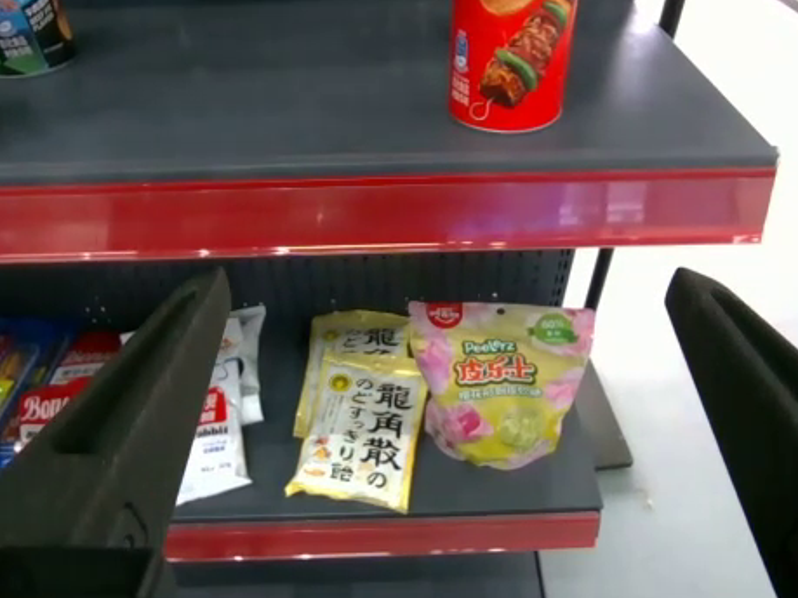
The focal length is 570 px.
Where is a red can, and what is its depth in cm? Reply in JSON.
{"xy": [510, 59], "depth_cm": 28.2}
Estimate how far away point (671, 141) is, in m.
0.30
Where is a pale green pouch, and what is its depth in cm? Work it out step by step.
Pixel: (517, 386)
Edge pixels: (426, 381), (577, 391)
Apparent size = √((577 − 426)² + (391 − 381)²) = 151 px
Real size ≈ 15.3 cm
Distance from the camera = focal length × real size ÷ apparent size = 570 × 15.3 ÷ 151 = 57.8 cm
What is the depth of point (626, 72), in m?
0.37
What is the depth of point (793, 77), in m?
2.52
